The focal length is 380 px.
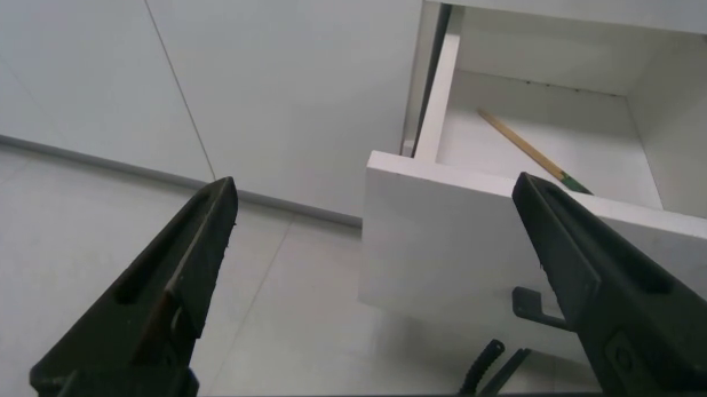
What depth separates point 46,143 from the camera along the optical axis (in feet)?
2.909

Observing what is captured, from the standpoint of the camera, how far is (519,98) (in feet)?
2.001

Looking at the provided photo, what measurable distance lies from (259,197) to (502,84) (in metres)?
0.592

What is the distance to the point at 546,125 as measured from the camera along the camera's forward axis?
570mm

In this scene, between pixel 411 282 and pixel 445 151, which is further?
pixel 445 151

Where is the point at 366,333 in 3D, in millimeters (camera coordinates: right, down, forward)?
(24, 270, 744)

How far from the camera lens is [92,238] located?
2.856ft

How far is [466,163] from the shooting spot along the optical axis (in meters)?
0.514

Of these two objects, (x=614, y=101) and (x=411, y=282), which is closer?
(x=411, y=282)

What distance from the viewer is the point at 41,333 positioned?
28.61 inches

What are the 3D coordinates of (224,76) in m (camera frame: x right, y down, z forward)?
(-0.207, -0.196, 0.596)

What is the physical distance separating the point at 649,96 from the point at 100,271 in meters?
1.084

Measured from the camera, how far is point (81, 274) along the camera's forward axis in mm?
814

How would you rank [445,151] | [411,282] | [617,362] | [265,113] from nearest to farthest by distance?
[617,362], [411,282], [445,151], [265,113]

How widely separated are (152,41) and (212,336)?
548mm

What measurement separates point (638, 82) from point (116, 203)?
1123 millimetres

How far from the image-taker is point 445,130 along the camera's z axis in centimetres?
55.8

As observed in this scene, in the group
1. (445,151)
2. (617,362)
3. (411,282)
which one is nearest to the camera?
(617,362)

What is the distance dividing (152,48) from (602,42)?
0.697m

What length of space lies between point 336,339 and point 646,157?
601 mm

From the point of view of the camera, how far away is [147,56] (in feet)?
1.992

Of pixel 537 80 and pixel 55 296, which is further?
pixel 55 296

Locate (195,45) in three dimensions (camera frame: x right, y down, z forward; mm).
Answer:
(-242, -233, 565)
